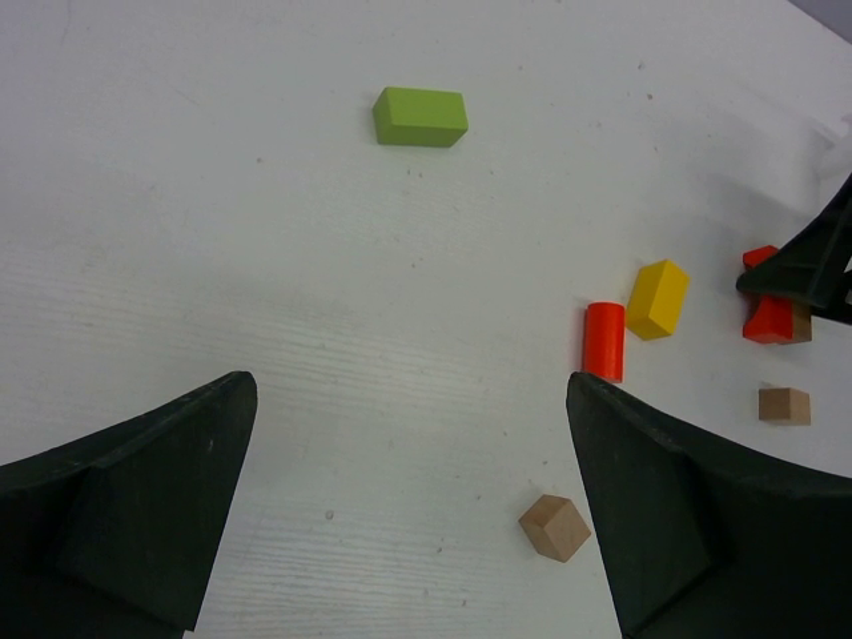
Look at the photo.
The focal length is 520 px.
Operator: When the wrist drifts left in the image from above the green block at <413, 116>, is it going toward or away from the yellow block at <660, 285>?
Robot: Away from
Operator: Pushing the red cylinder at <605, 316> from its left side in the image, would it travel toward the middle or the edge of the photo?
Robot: The edge
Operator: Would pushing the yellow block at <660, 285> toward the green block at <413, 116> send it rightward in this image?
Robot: No
